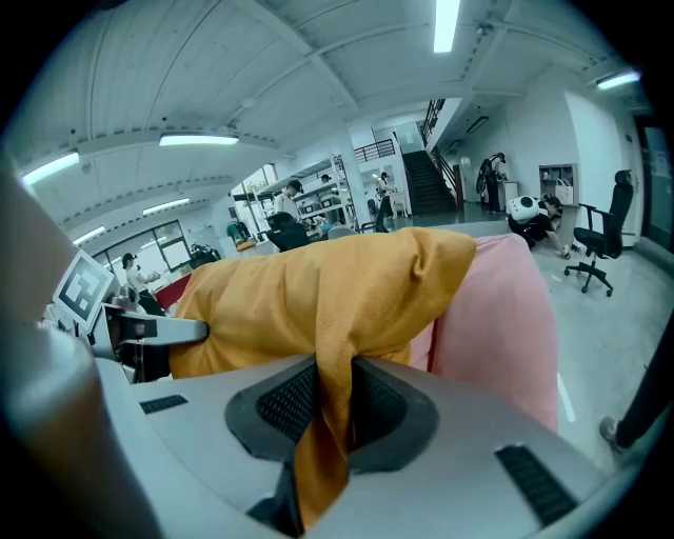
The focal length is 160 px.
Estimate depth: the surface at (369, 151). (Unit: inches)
252.7 inches
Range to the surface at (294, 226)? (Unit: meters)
1.474 meters
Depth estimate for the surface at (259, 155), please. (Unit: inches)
117.0 inches
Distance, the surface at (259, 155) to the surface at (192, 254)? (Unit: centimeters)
270.5 centimeters
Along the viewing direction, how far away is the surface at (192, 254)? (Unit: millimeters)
2731 millimeters
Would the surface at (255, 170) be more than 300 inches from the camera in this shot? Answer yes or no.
No
